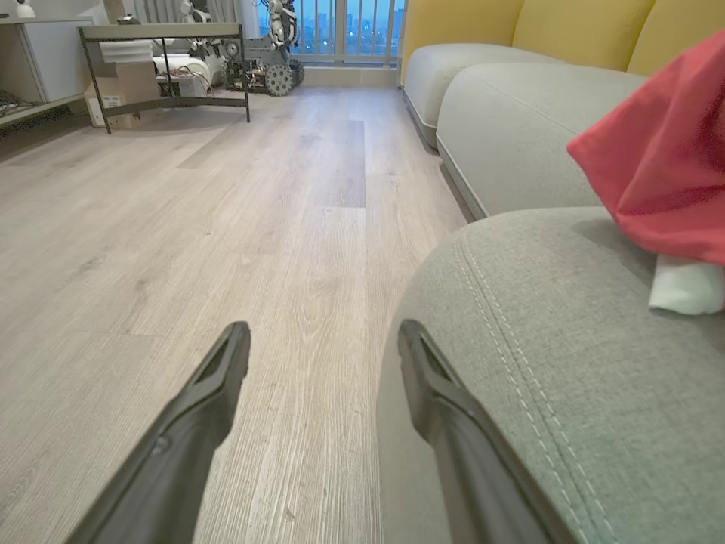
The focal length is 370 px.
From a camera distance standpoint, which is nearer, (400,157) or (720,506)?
(720,506)

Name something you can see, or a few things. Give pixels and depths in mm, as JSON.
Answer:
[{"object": "metal table", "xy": [160, 34], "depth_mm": 1624}]

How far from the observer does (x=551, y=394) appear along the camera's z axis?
18.3cm

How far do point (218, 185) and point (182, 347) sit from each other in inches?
31.39

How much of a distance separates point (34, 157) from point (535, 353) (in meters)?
2.064

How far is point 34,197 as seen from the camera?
1140 millimetres

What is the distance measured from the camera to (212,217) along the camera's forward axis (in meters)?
1.076

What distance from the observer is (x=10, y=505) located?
405mm

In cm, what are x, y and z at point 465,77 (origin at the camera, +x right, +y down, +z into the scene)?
(33.1, -62.9, 126.6)

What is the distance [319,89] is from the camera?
3.122 meters

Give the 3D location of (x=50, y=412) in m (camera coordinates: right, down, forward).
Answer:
(-0.464, 0.210, 0.514)

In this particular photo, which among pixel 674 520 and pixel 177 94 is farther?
pixel 177 94

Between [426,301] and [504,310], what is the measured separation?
7.3 centimetres

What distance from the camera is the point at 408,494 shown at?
25.2 cm

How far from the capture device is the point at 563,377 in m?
0.188

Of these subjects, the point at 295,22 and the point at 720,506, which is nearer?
the point at 720,506

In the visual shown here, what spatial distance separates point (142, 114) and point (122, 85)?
412 millimetres

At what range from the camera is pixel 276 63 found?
283.2 cm
